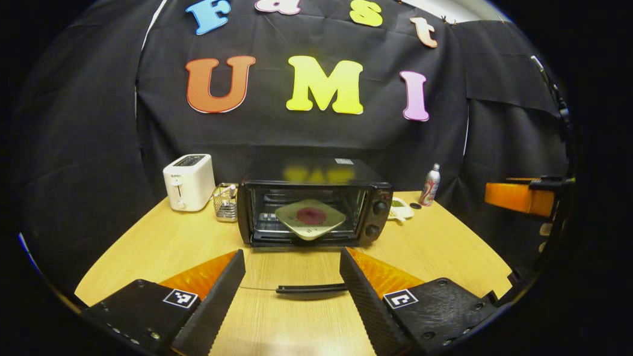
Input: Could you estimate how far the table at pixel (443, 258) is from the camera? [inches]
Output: 14.8 in
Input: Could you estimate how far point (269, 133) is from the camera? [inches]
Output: 28.3 in
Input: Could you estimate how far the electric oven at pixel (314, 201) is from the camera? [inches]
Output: 20.3 in
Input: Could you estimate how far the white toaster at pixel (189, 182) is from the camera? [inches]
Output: 17.8 in
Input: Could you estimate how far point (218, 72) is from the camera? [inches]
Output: 23.5 in
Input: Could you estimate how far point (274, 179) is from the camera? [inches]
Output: 14.6 in
